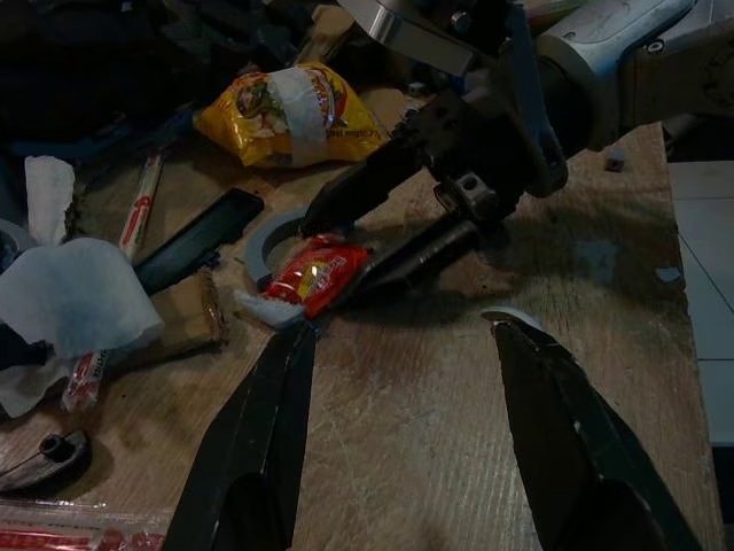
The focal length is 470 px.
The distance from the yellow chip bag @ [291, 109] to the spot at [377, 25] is 0.14 m.
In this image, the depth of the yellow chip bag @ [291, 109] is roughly 0.29 m.
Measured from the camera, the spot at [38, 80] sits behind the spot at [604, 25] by 0.08 m.
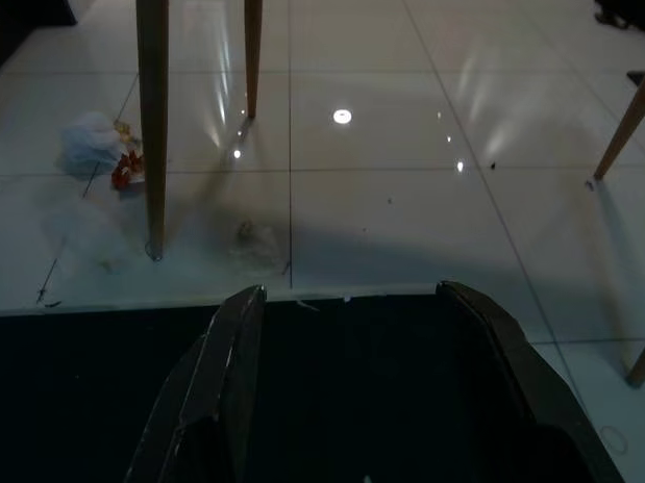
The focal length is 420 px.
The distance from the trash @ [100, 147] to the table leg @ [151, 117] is 0.52 m.
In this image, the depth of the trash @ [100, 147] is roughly 1.12 m.
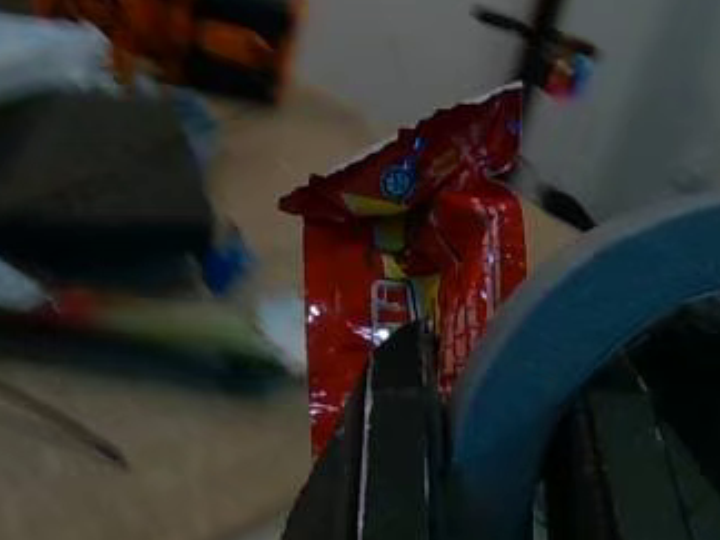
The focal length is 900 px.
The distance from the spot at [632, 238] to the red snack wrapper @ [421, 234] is 0.05 m.
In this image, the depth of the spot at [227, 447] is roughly 0.32 m.
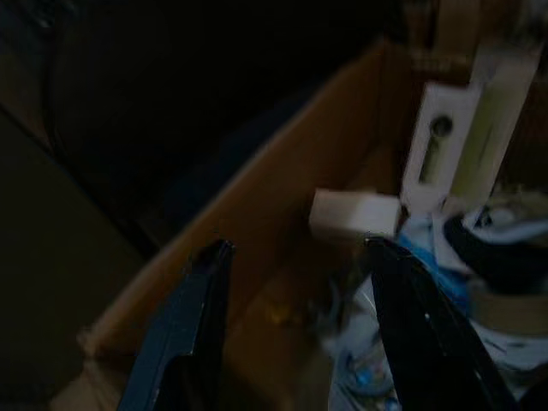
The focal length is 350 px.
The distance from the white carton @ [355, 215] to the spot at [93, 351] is 0.26 m.
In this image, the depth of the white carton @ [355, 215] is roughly 0.36 m.
